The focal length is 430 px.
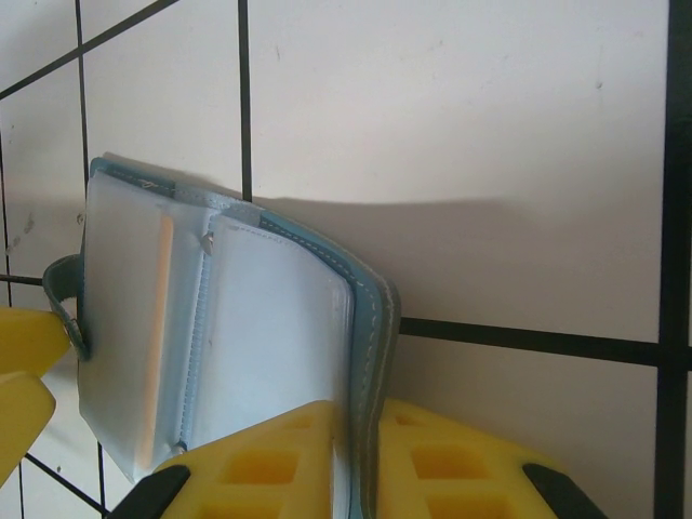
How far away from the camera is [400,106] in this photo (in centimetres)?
9.4

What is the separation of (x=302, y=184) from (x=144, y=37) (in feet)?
0.302

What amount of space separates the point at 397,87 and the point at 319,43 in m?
0.027

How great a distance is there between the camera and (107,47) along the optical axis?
0.164 m

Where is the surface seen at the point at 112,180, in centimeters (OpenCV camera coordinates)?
(-8.4, -3.0, 15.3)

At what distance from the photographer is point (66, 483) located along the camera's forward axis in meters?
0.210

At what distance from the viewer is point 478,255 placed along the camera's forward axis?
86 millimetres

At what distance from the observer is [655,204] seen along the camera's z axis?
69mm

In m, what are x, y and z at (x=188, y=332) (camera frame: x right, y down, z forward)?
(-0.047, 0.020, 0.126)

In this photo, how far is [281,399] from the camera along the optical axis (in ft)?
0.339

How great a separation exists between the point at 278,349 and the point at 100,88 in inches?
5.48

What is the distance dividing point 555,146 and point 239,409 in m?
0.097

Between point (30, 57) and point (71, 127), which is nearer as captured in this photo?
point (71, 127)

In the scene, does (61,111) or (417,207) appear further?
(61,111)

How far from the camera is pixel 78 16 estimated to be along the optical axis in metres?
0.176

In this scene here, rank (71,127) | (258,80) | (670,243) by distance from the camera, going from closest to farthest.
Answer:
(670,243) < (258,80) < (71,127)

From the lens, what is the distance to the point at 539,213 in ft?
0.260

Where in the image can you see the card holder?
(270, 325)
